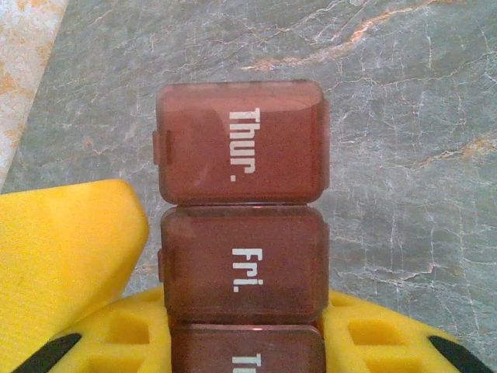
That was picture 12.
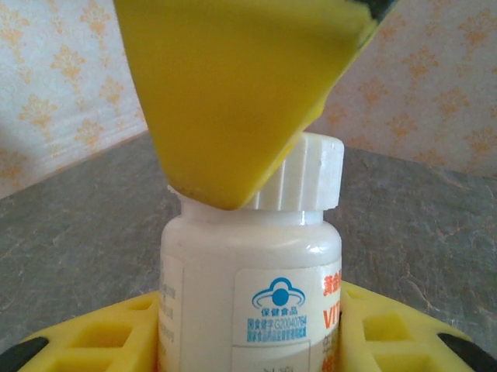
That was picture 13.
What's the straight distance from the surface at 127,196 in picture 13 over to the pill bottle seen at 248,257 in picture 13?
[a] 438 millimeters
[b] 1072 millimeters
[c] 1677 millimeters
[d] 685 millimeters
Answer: [a]
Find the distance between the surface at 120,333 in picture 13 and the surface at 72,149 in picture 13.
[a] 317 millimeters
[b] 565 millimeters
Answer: [b]
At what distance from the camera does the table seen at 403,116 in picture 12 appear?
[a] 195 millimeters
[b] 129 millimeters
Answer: [a]
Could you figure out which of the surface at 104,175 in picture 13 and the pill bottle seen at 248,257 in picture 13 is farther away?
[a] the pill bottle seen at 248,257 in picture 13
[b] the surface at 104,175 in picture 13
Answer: [b]
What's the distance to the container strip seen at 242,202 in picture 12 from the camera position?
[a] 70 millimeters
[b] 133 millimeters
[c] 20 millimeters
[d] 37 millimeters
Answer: [a]
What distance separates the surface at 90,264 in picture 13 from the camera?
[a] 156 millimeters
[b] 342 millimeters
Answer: [b]
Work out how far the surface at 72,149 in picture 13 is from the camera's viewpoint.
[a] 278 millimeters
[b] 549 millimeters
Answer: [b]
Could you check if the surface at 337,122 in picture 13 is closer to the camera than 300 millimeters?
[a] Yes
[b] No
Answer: [b]
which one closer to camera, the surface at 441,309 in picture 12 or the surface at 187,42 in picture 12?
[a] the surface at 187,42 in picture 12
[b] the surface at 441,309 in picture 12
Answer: [b]
